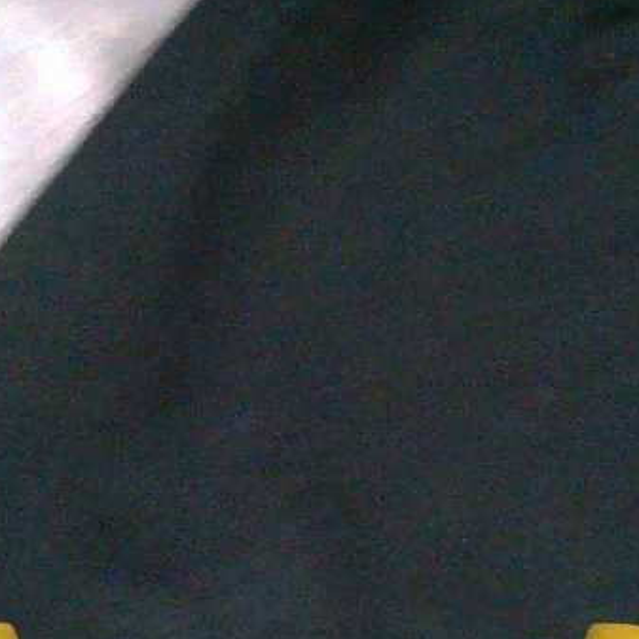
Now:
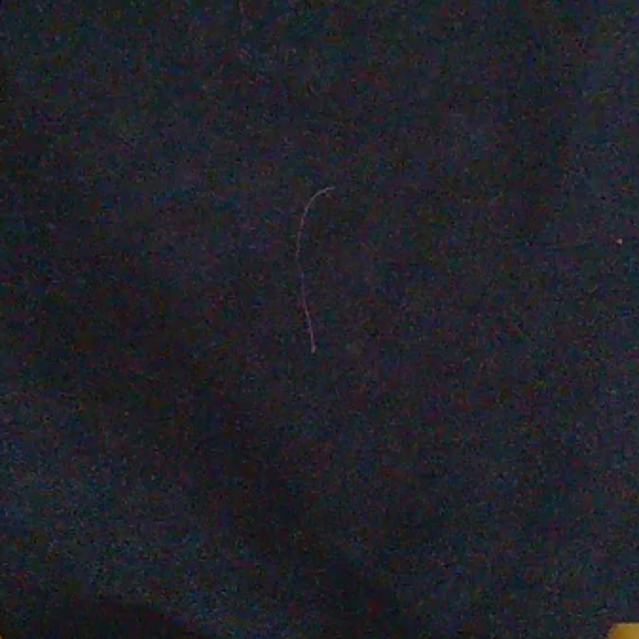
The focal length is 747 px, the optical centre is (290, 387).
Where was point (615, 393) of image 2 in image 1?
out of view
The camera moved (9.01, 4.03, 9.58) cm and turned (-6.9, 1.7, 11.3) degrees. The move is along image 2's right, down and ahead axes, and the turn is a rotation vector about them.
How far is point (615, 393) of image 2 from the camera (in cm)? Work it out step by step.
In image 1: out of view, so can't triangulate
Depth by eye ≈ 11.3 cm
